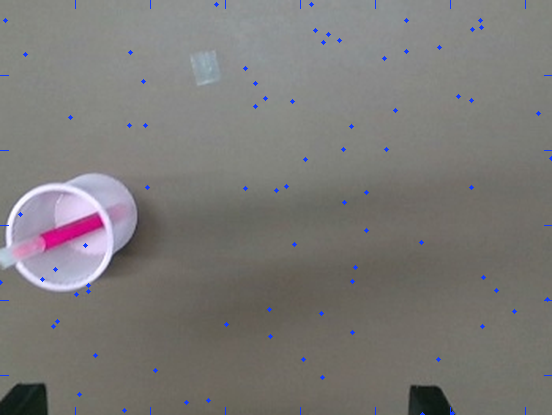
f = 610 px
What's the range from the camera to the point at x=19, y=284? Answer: about 0.617 meters
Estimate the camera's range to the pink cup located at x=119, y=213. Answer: about 0.545 meters
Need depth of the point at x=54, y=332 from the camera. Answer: about 0.626 meters
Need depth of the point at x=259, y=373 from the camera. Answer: about 0.632 meters
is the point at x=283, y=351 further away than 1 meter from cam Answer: nope
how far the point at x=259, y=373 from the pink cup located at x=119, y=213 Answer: about 0.221 meters
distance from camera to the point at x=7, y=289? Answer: about 0.618 meters
